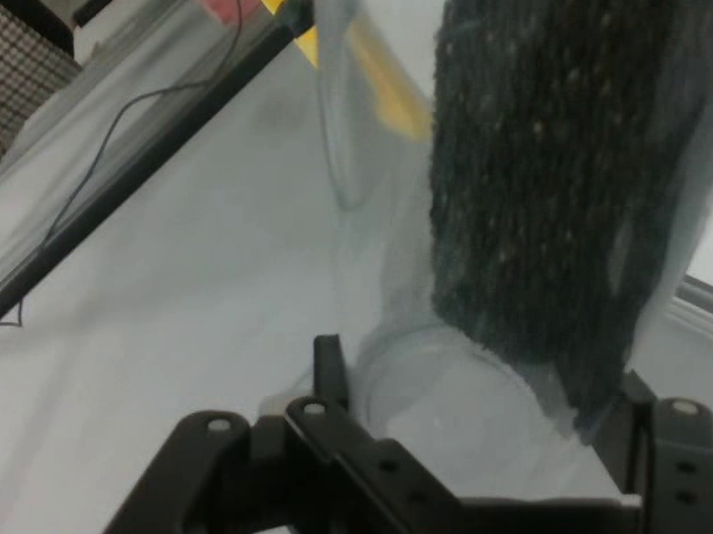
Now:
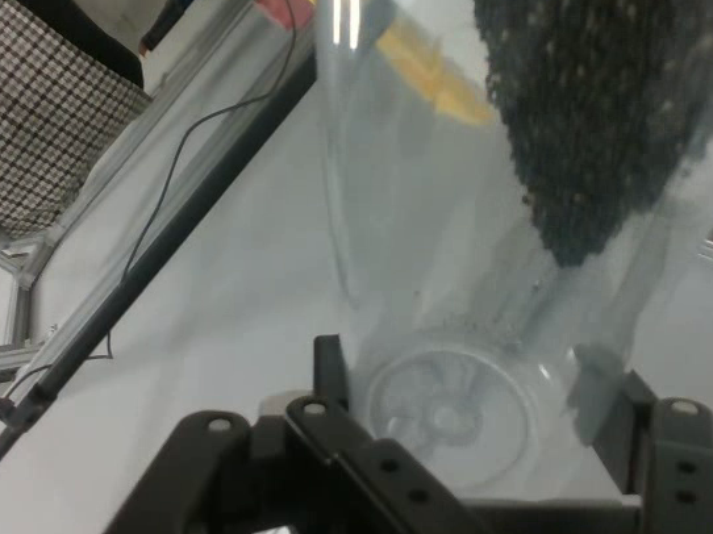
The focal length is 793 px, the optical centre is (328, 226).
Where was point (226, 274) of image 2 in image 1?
[141, 258]
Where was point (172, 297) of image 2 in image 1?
[82, 277]
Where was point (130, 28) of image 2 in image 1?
[65, 0]
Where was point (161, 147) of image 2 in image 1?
[82, 126]
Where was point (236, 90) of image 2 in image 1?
[166, 76]
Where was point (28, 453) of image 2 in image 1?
out of view
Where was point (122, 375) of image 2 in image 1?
[23, 351]
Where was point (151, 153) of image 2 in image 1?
[72, 130]
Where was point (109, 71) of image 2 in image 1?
[43, 39]
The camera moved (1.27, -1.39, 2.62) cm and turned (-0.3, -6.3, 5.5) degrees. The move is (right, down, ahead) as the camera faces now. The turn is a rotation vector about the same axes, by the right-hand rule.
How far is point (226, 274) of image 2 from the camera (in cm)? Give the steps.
In image 1: (141, 258)
Lens distortion: small
With the camera's turn undone = (141, 258) rotated by (0.3, 6.3, -5.5) degrees = (235, 267)
Disparity in x = 235 - 226 = 9 px, too small to triangulate
Depth ≈ 144.1 cm
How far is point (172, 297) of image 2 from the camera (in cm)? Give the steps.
In image 1: (82, 277)
Lens distortion: small
With the camera's turn undone = (82, 277) rotated by (0.3, 6.3, -5.5) degrees = (180, 290)
Disparity in x = 180 - 172 = 8 px, too small to triangulate
Depth ≈ 151.4 cm
